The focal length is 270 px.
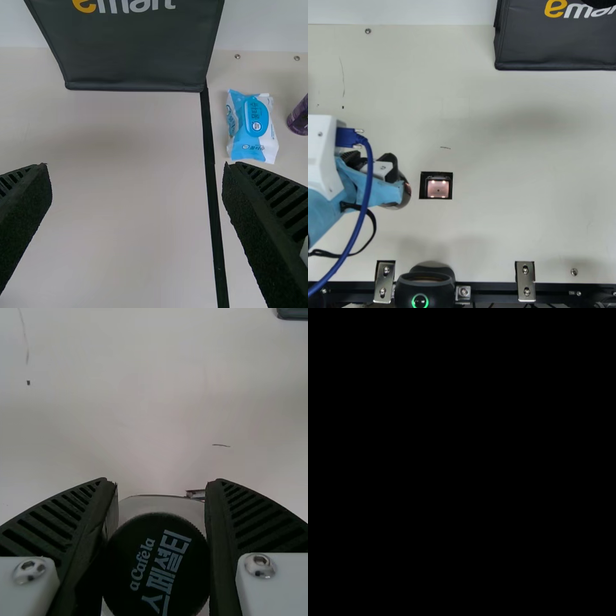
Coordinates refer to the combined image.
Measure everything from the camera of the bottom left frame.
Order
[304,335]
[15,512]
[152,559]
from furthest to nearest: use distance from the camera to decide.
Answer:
[304,335] → [15,512] → [152,559]

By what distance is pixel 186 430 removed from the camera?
35.5 cm

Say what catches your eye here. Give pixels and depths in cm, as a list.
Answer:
- black-capped coffee bottle [156, 571]: 9.3 cm

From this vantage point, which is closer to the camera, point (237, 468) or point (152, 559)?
point (152, 559)

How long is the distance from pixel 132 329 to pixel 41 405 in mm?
164

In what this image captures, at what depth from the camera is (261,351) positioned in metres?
0.389

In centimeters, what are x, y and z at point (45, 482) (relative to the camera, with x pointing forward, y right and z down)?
(33.0, -12.7, 2.4)

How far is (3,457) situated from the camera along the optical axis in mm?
333

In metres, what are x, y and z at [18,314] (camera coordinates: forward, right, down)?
(0.376, -0.181, -0.199)

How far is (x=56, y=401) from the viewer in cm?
35.3

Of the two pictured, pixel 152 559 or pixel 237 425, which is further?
pixel 237 425

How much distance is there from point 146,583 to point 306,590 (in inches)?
2.07

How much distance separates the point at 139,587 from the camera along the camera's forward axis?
9.3 cm

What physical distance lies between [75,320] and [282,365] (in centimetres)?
30.5

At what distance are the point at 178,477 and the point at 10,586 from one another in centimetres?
28.3

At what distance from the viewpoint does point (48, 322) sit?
0.376 metres

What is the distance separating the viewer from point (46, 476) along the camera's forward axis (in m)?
0.331

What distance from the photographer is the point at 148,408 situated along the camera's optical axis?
0.358 metres
